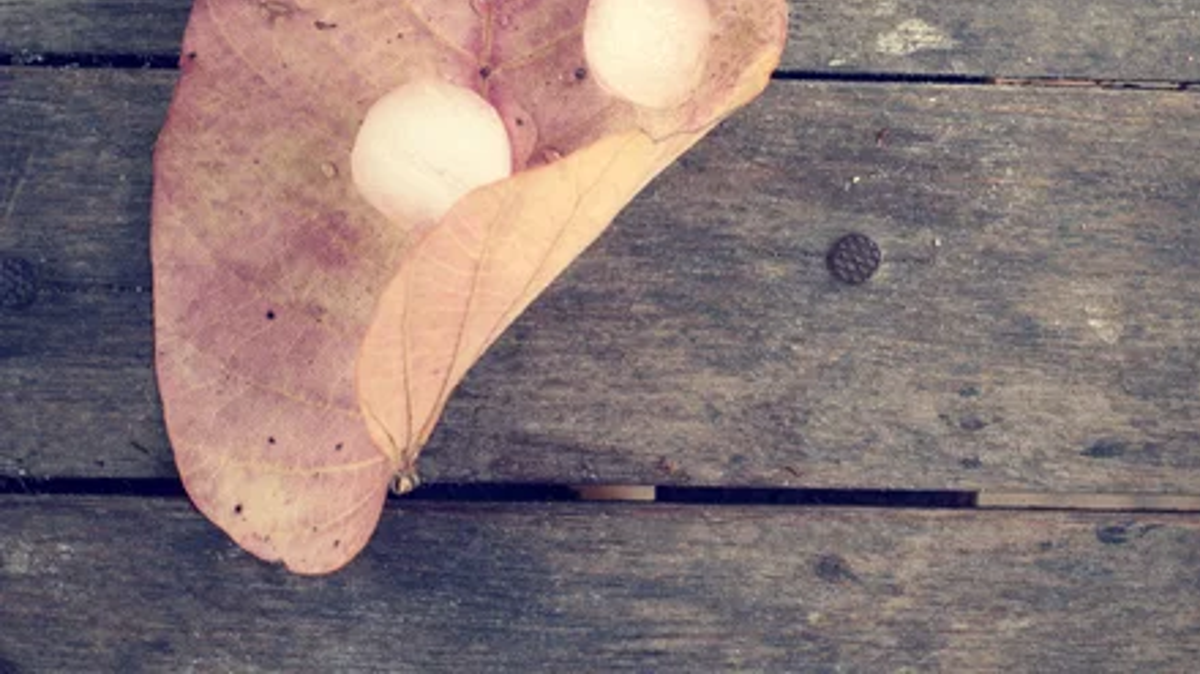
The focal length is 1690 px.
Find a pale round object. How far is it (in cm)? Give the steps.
Pixel: (426, 151)
Edge pixels: (358, 186), (497, 115)
Apparent span = √((497 - 358)² + (186 - 115)²) = 156 px
Real span ≈ 3.2 cm
Distance = focal length × real span / apparent span = 1690 × 3.2 / 156 = 34.7 cm
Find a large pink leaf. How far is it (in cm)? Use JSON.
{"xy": [399, 1], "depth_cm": 35.9}
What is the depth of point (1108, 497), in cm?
48.9
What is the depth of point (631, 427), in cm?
47.0
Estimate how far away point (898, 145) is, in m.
0.472
